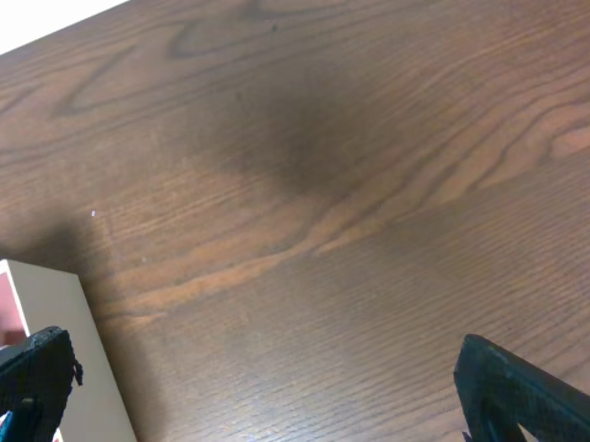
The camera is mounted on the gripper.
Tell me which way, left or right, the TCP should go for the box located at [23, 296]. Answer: left
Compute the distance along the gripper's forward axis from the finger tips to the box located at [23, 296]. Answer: 6.3 inches
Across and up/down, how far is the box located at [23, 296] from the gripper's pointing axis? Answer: 6.6 inches to the left, 3.8 inches down
